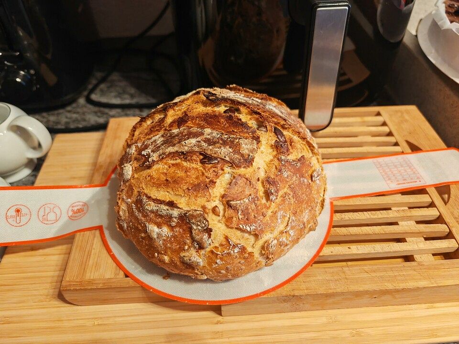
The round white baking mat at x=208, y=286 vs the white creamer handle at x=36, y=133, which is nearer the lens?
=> the round white baking mat
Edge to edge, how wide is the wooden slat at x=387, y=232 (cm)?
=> approx. 1.3 cm
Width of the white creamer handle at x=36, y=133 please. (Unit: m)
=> approx. 0.036 m
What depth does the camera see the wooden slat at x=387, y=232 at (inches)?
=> approx. 18.8 in
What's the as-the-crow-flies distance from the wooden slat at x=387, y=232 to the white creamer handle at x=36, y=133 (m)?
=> approx. 0.402 m
